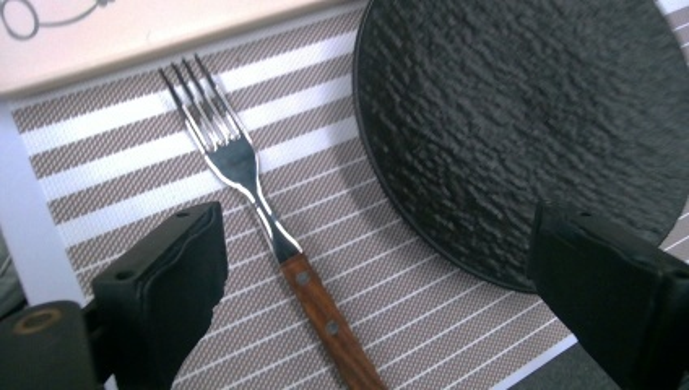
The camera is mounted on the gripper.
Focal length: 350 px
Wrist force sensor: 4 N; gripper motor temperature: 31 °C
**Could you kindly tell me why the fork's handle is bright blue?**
The fork's handle is actually brown and looks like wood, not bright blue.

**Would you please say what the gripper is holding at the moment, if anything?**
Nothing at all.

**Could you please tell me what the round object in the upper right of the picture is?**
It is a dark plate with a textured surface.

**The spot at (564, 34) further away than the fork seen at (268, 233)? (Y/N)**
Y

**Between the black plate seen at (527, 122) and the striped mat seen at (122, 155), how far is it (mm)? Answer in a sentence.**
As the crow flies, the striped mat seen at (122, 155) to the black plate seen at (527, 122) is 216 mm.

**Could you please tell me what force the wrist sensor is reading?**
The wrist force sensor is reading 4 N.

